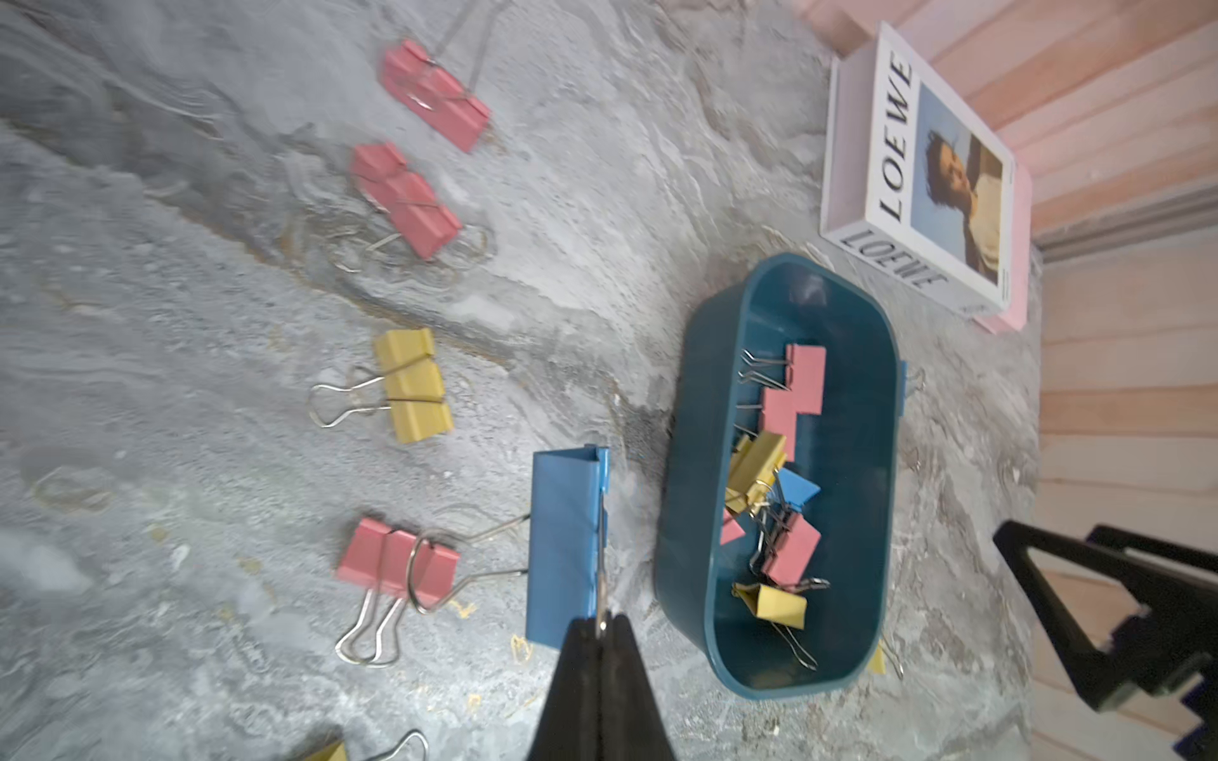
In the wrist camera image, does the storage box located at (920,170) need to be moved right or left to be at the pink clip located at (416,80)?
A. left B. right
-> A. left
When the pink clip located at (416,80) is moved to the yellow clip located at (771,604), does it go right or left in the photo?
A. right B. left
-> A. right
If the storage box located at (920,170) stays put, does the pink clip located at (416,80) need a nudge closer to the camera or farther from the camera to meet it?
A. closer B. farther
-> B. farther
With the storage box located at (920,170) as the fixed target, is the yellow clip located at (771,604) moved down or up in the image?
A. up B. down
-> A. up
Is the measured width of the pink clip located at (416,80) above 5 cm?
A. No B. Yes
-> A. No
